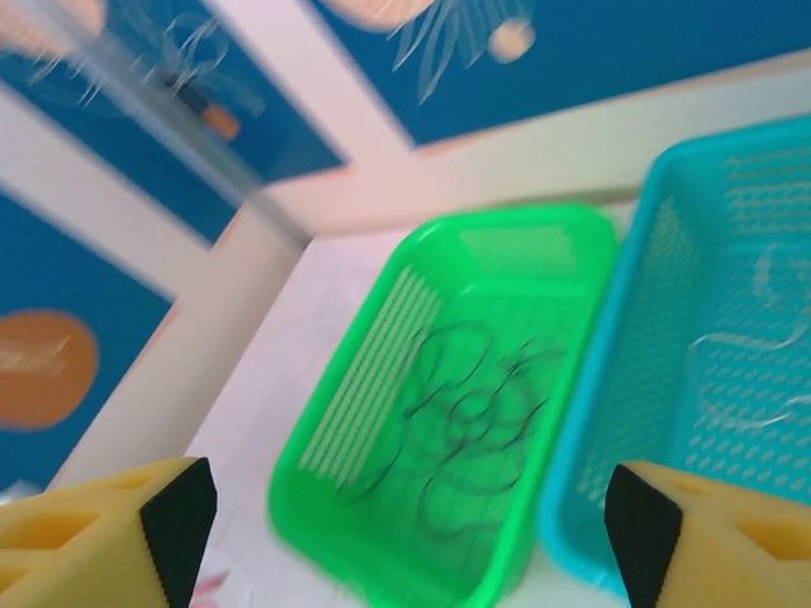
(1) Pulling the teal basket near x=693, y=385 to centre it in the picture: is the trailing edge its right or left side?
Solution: Right
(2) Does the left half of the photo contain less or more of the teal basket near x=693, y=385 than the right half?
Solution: Less
